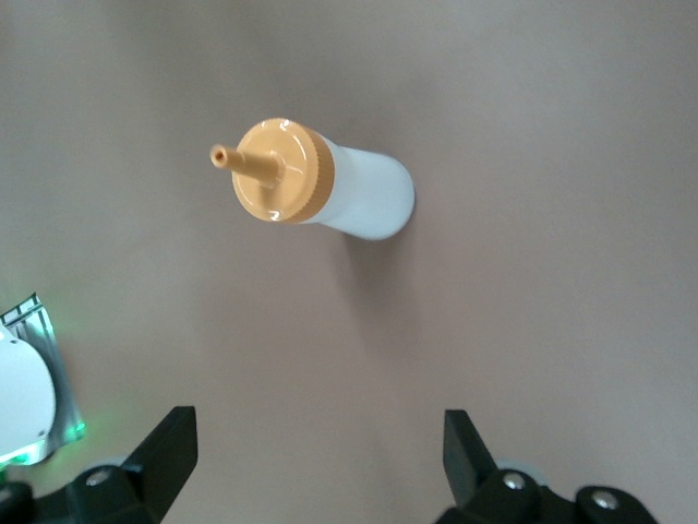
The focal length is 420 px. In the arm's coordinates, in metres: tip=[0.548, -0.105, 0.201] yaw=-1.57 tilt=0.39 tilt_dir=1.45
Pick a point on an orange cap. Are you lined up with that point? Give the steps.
Orange cap: at (281, 166)
Going straight down, the gripper lands at: (429, 319)
Gap right in the image: about -0.041 m
Gap up in the image: about 0.105 m
Image right, in the arm's axes = (cos(yaw), sin(yaw)) = (cos(-1.57), sin(-1.57)) = (0.001, -1.000)
Image up, in the arm's axes = (-sin(yaw), cos(yaw)) = (1.000, 0.001)
Move = gap right * image right + gap up * image up = -0.041 * (0.001, -1.000) + 0.105 * (1.000, 0.001) = (0.105, 0.041) m
New position = tip + move = (0.548, -0.105) + (0.105, 0.041) = (0.653, -0.064) m
Distance to move = sqrt(0.105^2 + 0.041^2) = 0.113 m
Lined up (within 0.02 m)? 0.113 >= 0.02, so no
